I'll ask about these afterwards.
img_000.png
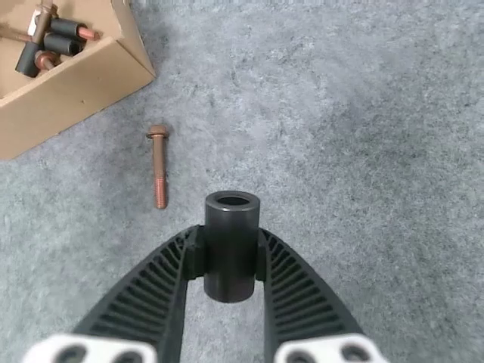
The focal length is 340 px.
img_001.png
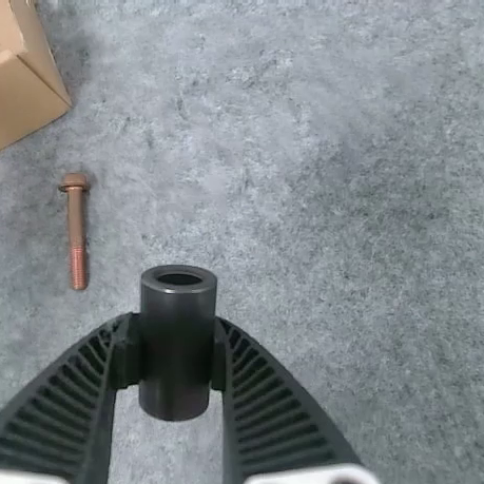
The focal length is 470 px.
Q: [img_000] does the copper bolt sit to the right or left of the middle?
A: left
